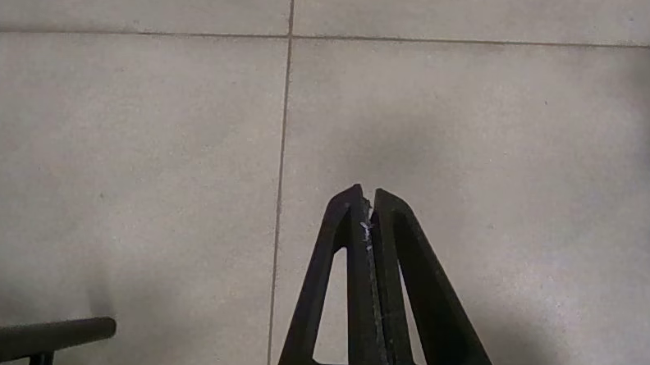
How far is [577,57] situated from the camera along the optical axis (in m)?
0.715

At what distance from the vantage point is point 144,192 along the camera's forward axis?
0.685 meters

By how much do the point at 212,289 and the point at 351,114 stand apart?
0.929ft

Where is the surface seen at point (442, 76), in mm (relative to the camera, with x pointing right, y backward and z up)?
(153, -714, 138)

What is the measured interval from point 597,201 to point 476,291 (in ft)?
0.626

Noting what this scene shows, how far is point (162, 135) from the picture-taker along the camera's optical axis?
2.308 ft

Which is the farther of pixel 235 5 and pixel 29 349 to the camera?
pixel 235 5

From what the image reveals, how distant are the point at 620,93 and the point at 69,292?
745 mm

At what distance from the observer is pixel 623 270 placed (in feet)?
2.111

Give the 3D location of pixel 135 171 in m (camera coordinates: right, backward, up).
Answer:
(-0.245, -0.692, 0.014)

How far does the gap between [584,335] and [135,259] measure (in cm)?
55.5

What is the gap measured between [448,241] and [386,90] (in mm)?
211

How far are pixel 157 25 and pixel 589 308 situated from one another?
66.4 cm

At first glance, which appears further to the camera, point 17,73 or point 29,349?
point 17,73

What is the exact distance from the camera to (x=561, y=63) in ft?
2.341

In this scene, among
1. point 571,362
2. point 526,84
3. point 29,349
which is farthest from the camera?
point 526,84

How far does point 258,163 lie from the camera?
0.691 metres

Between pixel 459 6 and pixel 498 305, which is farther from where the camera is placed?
pixel 459 6

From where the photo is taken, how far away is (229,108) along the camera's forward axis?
0.710 m

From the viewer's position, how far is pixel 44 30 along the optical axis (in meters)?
0.744

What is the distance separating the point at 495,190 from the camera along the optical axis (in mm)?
673

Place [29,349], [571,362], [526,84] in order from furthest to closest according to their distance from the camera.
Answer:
[526,84]
[571,362]
[29,349]

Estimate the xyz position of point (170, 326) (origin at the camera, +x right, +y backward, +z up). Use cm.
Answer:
(-18.9, -64.2, -17.6)
